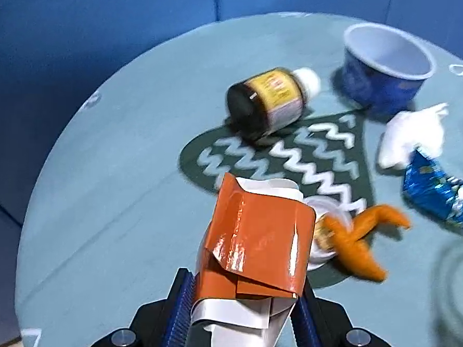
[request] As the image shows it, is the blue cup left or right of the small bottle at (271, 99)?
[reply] right
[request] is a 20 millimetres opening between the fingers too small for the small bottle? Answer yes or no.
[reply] yes
